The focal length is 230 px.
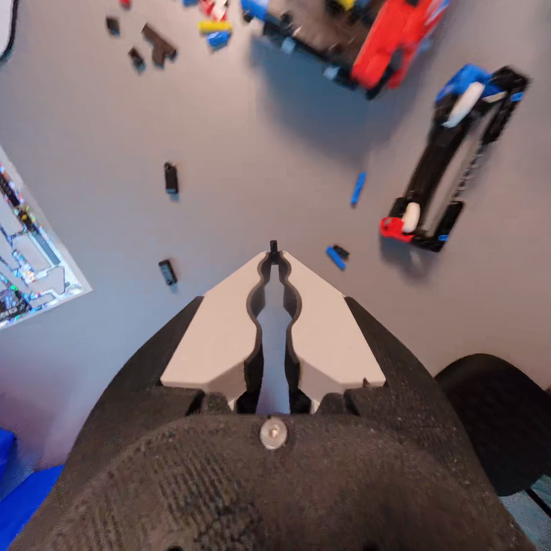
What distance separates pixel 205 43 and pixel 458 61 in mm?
186

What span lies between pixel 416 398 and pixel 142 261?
0.22m

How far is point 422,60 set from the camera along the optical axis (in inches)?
6.75

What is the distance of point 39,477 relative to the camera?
249 millimetres

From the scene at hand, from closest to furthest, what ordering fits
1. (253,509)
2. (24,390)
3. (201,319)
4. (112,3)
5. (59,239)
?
(253,509), (201,319), (112,3), (59,239), (24,390)

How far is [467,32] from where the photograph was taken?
0.548 ft

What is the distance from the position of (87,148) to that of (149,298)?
131 mm

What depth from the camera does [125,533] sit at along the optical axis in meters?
0.04

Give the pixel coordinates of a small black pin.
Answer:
[273, 250]

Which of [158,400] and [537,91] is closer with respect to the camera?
[158,400]

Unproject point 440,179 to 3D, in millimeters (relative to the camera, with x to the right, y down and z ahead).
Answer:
(137, -80, 192)

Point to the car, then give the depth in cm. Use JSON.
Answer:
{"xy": [387, 44], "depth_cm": 13.0}

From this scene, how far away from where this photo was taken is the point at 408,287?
21.7cm

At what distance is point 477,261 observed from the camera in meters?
0.21

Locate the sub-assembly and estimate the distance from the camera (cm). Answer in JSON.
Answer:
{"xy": [441, 167], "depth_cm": 18.9}

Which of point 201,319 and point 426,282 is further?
point 426,282

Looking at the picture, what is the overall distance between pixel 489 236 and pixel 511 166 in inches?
2.28

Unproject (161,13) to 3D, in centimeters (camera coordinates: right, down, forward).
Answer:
(-8.0, -18.4, 16.2)

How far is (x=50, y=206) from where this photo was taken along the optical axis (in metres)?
0.19

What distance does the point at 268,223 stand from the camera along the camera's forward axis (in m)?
0.20
